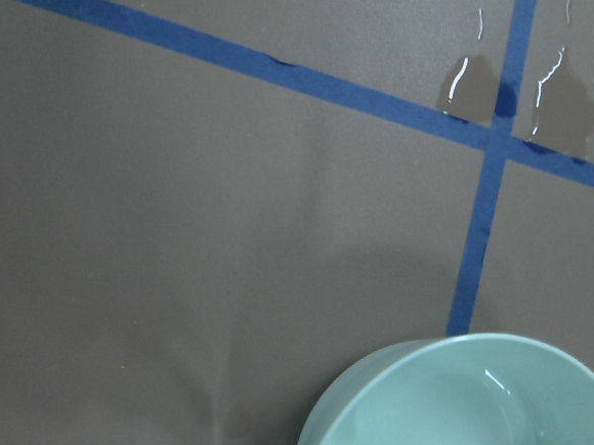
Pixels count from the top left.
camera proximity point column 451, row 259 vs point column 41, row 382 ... point column 41, row 382
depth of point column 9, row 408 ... 15.6 cm
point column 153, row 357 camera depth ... 16.6 cm
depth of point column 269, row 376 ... 17.5 cm
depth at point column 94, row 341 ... 16.2 cm
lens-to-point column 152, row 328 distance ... 16.6 cm
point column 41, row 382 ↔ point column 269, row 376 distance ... 7.9 cm
